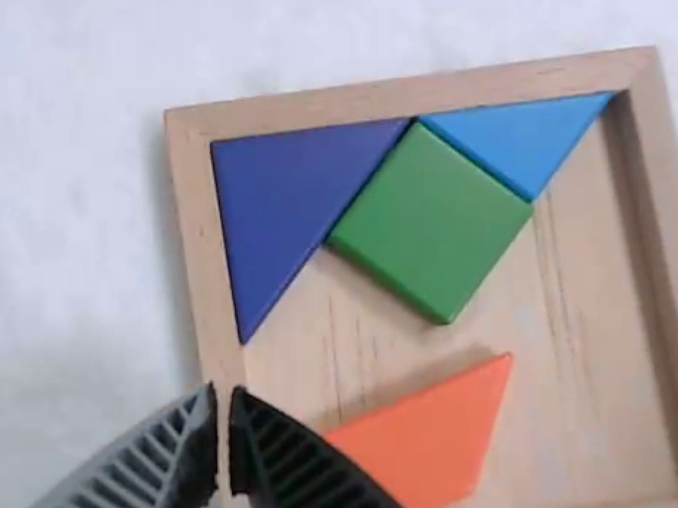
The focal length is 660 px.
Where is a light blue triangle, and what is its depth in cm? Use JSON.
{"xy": [515, 135], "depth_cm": 15.8}
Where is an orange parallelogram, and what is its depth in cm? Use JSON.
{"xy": [424, 438], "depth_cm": 15.3}
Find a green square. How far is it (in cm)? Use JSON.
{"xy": [432, 223], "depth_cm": 15.4}
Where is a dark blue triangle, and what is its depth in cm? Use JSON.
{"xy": [278, 207], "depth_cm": 15.4}
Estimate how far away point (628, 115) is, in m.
0.162
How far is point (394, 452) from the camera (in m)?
0.153
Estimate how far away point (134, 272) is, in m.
0.161
